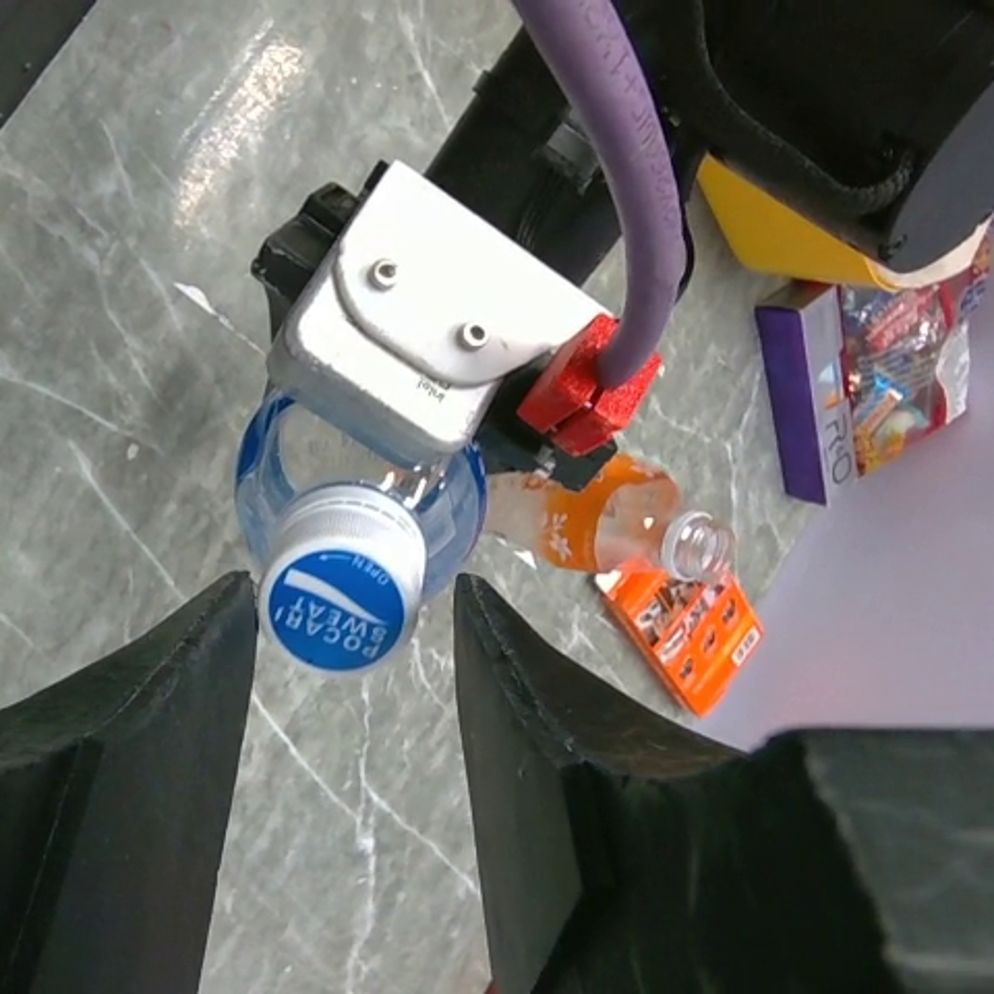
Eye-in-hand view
Query: What gripper opening do I need for the blue label at column 334, row 601? Roughly is fine.
Result: Approximately 1 inch
Query: Would you say the bottle at column 628, row 522 or the blue label at column 334, row 601 is farther from the camera?
Result: The bottle
